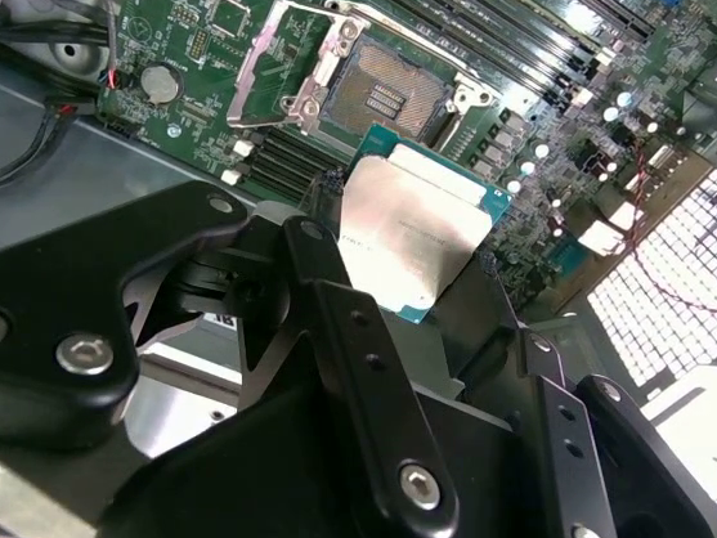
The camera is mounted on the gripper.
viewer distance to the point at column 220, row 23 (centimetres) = 26.2
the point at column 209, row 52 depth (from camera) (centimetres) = 27.0
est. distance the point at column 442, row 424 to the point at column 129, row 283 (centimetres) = 5.6
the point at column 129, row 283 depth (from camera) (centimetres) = 7.9
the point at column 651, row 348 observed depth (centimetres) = 25.7
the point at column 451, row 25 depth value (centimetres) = 25.9
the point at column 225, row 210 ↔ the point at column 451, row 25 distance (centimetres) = 20.3
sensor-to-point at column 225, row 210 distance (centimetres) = 10.7
